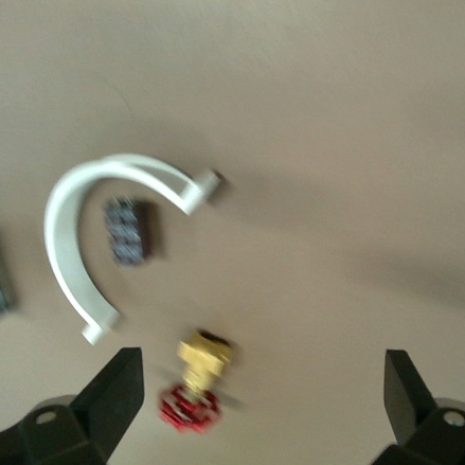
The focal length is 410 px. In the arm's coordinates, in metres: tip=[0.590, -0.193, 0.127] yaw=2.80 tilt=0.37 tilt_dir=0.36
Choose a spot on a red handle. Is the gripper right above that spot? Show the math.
Red handle: at (191, 410)
Where the gripper would land: (327, 246)
Error right in the image ≈ -0.110 m
Error up in the image ≈ -0.147 m
Image right, in the arm's axes = (cos(yaw), sin(yaw)) = (cos(2.80), sin(2.80)) = (-0.942, 0.335)
Image up, in the arm's axes = (-sin(yaw), cos(yaw)) = (-0.335, -0.942)
Move = error right · image right + error up · image up = -0.110 · (-0.942, 0.335) + (-0.147) · (-0.335, -0.942) = (0.153, 0.102) m
Goal = tip + move = (0.590, -0.193) + (0.153, 0.102) = (0.743, -0.091) m
Distance to move = √(0.153² + 0.102²) = 0.184 m
Lined up (within 0.02 m)? 0.184 ≥ 0.02, so no
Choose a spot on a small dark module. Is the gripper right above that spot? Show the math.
Small dark module: at (124, 230)
Where the gripper would land: (327, 246)
Error right in the image ≈ -0.148 m
Error up in the image ≈ 0.008 m
Image right, in the arm's axes = (cos(yaw), sin(yaw)) = (cos(2.80), sin(2.80)) = (-0.942, 0.335)
Image up, in the arm's axes = (-sin(yaw), cos(yaw)) = (-0.335, -0.942)
Move = error right · image right + error up · image up = -0.148 · (-0.942, 0.335) + 0.008 · (-0.335, -0.942) = (0.137, -0.057) m
Goal = tip + move = (0.590, -0.193) + (0.137, -0.057) = (0.727, -0.250) m
Distance to move = √(0.137² + (-0.057)²) = 0.148 m
Lined up (within 0.02 m)? 0.148 ≥ 0.02, so no
